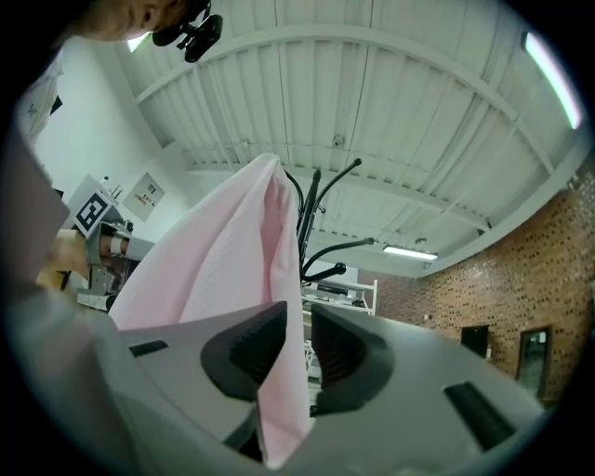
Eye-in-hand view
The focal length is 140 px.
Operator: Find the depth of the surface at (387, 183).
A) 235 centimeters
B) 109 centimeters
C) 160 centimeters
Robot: C
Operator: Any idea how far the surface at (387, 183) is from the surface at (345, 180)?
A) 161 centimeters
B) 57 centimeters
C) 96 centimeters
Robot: B
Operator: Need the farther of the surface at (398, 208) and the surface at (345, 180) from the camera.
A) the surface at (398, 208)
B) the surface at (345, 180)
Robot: A
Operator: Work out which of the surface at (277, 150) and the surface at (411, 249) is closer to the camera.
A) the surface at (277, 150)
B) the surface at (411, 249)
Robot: A
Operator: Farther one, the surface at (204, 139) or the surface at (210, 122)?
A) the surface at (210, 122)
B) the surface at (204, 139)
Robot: B
